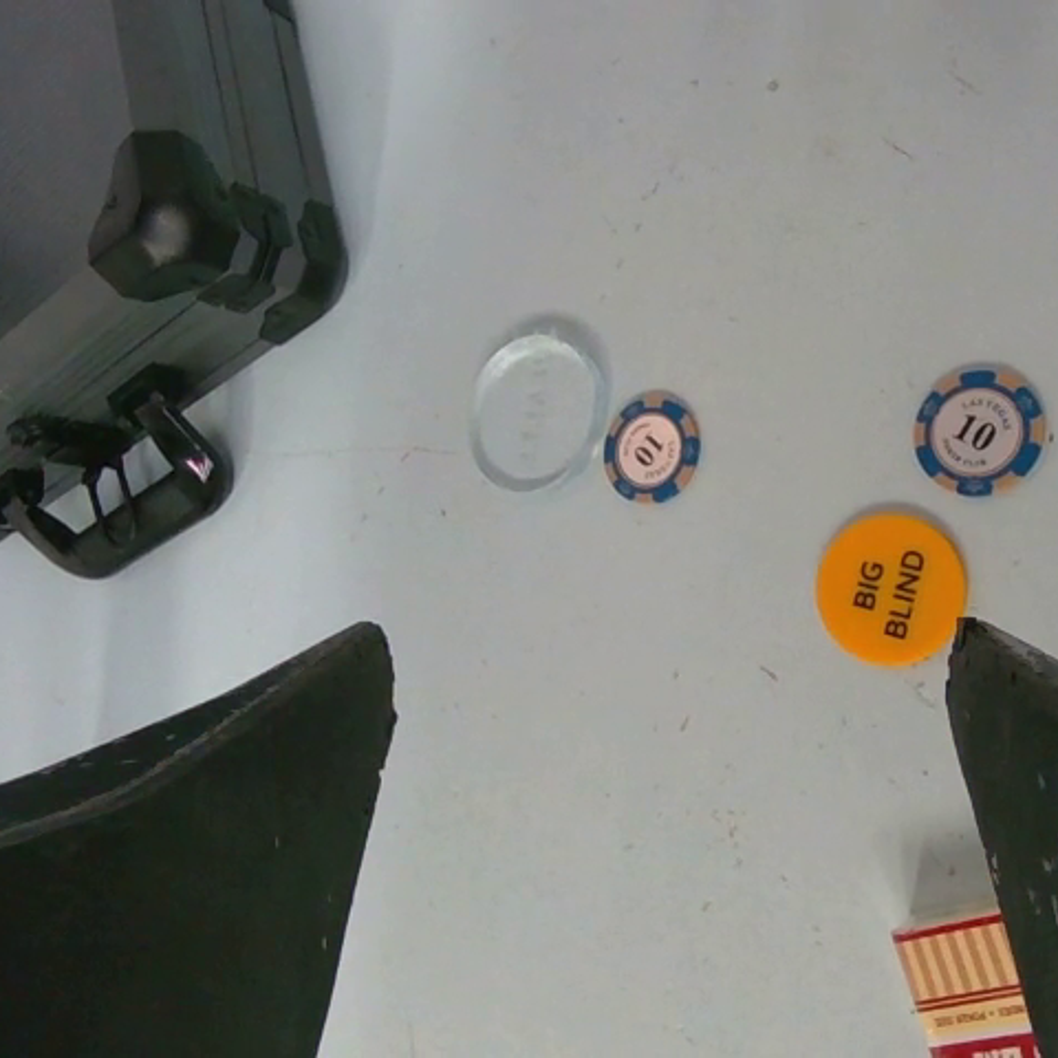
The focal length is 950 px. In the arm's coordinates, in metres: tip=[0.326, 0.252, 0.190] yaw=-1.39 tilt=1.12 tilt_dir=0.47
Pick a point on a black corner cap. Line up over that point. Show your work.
Black corner cap: at (166, 232)
Going straight down, the gripper lands at: (952, 662)
Gap right in the picture ~ -0.270 m
Gap up in the picture ~ 0.167 m
Picture right, in the arm's axes = (cos(yaw), sin(yaw)) = (cos(-1.39), sin(-1.39)) = (0.180, -0.984)
Picture up, in the arm's axes = (-sin(yaw), cos(yaw)) = (0.984, 0.180)
Move = gap right * picture right + gap up * picture up = -0.270 * (0.180, -0.984) + 0.167 * (0.984, 0.180) = (0.116, 0.296) m
Target = tip + move = (0.326, 0.252) + (0.116, 0.296) = (0.442, 0.548) m
Length of the move = sqrt(0.116**2 + 0.296**2) = 0.318 m
Lined up already (within 0.02 m)? 0.318 >= 0.02, so no
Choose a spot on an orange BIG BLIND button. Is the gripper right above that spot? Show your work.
Orange BIG BLIND button: at (893, 578)
Going straight down, the gripper lands at: (952, 662)
Gap right in the picture ~ -0.018 m
Gap up in the picture ~ 0.027 m
Picture right, in the arm's axes = (cos(yaw), sin(yaw)) = (cos(-1.39), sin(-1.39)) = (0.180, -0.984)
Picture up, in the arm's axes = (-sin(yaw), cos(yaw)) = (0.984, 0.180)
Move = gap right * picture right + gap up * picture up = -0.018 * (0.180, -0.984) + 0.027 * (0.984, 0.180) = (0.023, 0.023) m
Target = tip + move = (0.326, 0.252) + (0.023, 0.023) = (0.349, 0.275) m
Length of the move = sqrt(0.023**2 + 0.023**2) = 0.033 m
Lined up (within 0.02 m)? 0.033 >= 0.02, so no
